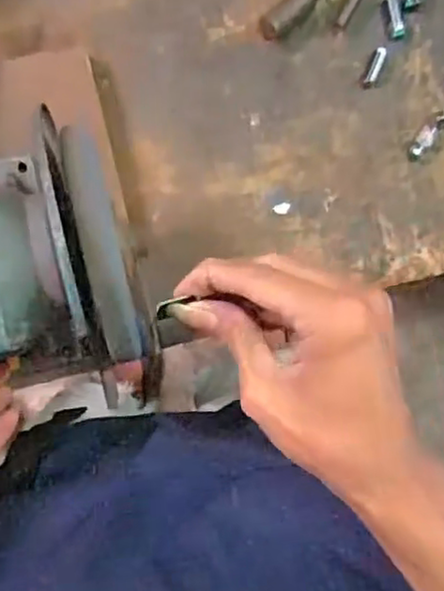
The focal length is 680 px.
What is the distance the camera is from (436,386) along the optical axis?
4.159 feet

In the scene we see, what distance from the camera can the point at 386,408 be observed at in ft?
0.962

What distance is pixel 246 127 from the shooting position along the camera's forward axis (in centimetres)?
49.1

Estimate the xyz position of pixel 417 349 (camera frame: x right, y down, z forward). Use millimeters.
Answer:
(354, 99, 1248)

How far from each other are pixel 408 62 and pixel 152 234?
0.223 m

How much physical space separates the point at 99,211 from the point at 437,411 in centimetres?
97.9

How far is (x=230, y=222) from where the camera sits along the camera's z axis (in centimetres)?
48.8

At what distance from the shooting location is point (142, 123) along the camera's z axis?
481 mm

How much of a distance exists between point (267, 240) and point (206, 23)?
0.156 metres

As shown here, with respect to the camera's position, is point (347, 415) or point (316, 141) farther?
point (316, 141)

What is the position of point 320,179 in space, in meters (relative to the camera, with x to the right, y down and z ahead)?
(0.071, -0.083, 0.498)

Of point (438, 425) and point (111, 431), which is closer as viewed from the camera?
point (111, 431)

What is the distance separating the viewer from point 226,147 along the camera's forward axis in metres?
0.490

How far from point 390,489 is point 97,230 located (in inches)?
10.62

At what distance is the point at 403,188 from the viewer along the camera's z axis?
50.6cm

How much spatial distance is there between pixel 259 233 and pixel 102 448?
0.613ft

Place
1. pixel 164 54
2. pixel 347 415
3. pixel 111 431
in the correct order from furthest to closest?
pixel 164 54 > pixel 111 431 > pixel 347 415

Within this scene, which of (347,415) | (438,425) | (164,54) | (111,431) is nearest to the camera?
(347,415)

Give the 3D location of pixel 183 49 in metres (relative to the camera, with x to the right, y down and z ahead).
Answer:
(-0.027, -0.171, 0.483)

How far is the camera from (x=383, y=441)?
0.290 m

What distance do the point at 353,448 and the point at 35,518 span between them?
18.8 cm

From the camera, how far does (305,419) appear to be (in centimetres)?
29.2

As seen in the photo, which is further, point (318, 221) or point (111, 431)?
point (318, 221)
